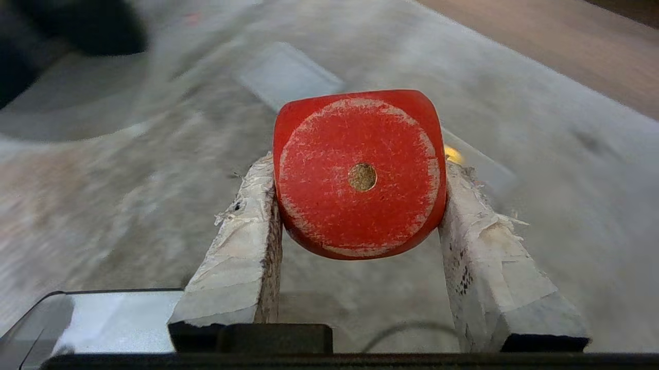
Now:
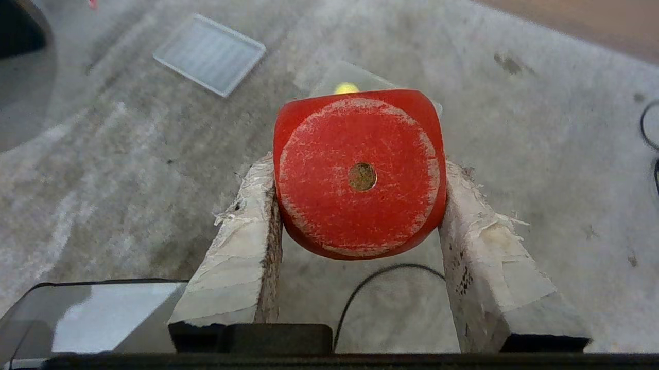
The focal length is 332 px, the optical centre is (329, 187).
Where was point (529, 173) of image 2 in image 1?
[598, 261]
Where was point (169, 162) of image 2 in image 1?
[231, 177]
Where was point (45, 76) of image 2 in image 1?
[138, 77]
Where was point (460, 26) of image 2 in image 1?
[539, 94]
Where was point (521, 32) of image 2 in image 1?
[605, 110]
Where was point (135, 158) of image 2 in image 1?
[201, 166]
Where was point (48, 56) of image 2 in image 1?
[144, 60]
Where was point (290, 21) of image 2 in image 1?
[369, 62]
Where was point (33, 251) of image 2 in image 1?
[91, 237]
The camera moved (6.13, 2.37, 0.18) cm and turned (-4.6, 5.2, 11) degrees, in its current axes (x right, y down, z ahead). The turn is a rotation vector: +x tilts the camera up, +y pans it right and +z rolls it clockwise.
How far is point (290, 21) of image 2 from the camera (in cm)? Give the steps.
Match in image 1: (369, 62)
Lens distortion: small
Without the rotation = (369, 62) rotated by (4.6, -5.2, -11) degrees = (312, 29)
Disparity in x = 312 − 290 = 22 px
Pixels from centre = 312 − 329 = -17 px
Depth = (focal length × move right − pixels from centre × move ahead) / disparity = (332 × 6.13 − (-17) × 0.18) / 22 = (2035.16 − (-3.06)) / 22 = 2038.22 / 22 = 92.6 cm
